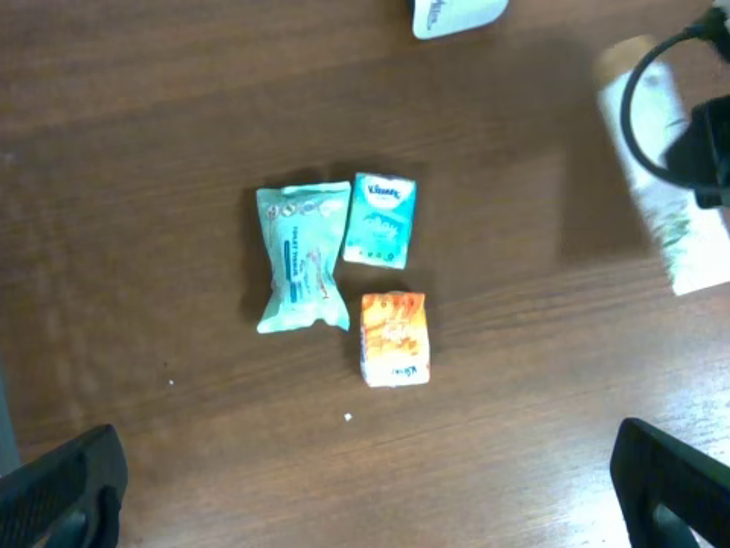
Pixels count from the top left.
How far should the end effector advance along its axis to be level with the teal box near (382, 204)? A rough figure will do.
32 cm.
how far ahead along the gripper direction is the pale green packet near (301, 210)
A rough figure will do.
31 cm.
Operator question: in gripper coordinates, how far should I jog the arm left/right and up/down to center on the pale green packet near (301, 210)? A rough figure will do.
Left 6 cm; down 6 cm.
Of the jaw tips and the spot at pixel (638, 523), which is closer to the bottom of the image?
The spot at pixel (638, 523).
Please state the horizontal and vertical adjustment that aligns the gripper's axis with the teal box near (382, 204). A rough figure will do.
Right 1 cm; down 6 cm.
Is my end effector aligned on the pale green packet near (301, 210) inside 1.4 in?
No.
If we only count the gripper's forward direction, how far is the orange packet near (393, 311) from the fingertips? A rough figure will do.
28 cm.
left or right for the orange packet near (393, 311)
Right.
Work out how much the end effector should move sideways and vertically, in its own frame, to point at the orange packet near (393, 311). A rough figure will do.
Right 2 cm; down 13 cm.
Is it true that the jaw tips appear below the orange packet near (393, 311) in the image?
Yes.
